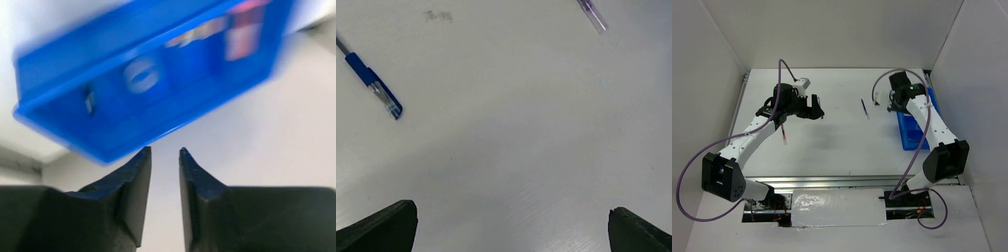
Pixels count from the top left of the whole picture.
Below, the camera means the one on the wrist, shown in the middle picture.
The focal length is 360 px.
The blue pen @ (340,42) within 100 mm of the fingers' ends?
[a] No
[b] Yes
a
